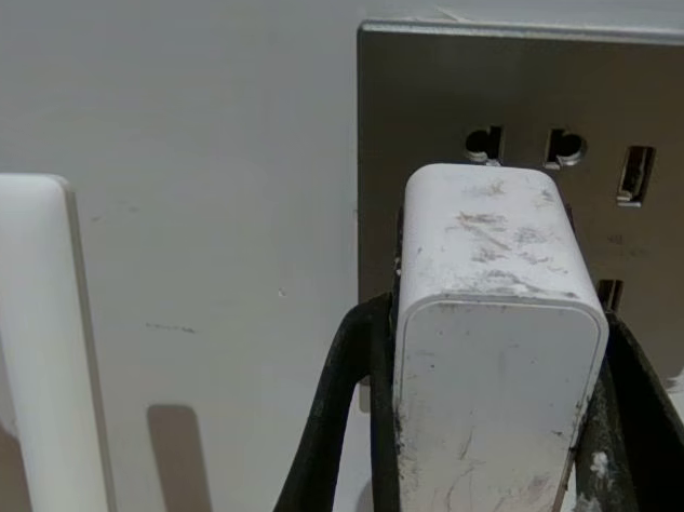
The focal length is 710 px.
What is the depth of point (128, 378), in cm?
20.2
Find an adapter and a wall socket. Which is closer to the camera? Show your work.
Adapter: pixel (492, 365), depth ≈ 10.0 cm
Wall socket: pixel (656, 113), depth ≈ 15.3 cm
Comparison: 10.0 < 15.3
Answer: adapter
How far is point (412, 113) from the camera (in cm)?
15.2
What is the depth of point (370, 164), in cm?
15.8
